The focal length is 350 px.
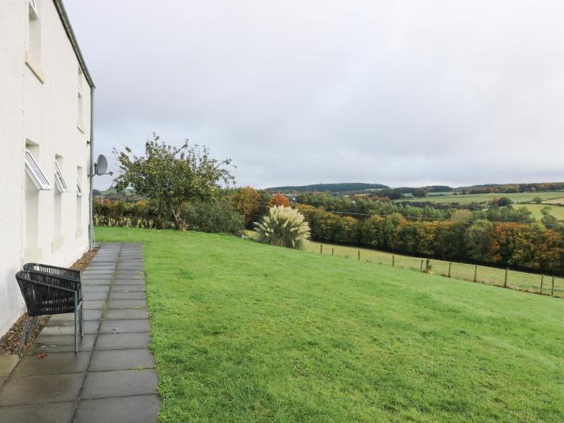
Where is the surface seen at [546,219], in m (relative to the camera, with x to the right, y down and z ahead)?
(31.46, 0.93, 41.69)

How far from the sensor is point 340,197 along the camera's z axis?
59395mm

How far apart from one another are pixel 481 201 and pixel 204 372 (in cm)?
5822

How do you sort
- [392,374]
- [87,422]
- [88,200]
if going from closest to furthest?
[87,422] < [392,374] < [88,200]

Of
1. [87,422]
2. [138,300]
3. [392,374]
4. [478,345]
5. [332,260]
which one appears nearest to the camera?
[87,422]

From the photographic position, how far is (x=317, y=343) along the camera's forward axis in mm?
3764

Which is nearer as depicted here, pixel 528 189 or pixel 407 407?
pixel 407 407

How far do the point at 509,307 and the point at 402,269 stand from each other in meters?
6.59

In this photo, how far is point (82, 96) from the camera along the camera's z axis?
8691mm

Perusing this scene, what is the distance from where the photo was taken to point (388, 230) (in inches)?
1907

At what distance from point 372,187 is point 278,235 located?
5827 centimetres

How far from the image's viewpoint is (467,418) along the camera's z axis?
2.56 m

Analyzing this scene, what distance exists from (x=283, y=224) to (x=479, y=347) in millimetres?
12498

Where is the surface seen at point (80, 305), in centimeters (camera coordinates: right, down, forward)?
(-212, 99, 371)

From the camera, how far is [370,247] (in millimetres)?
51089

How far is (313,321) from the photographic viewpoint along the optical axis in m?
4.54

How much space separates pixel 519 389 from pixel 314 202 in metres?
53.7

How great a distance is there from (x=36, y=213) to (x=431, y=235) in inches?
1818

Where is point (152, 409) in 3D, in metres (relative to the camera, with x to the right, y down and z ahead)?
(-0.91, 1.38, 2.46)

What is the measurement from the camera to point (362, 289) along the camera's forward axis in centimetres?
685

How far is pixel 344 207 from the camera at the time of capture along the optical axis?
5346cm

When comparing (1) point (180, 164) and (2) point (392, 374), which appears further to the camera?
(1) point (180, 164)

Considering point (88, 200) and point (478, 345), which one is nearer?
point (478, 345)
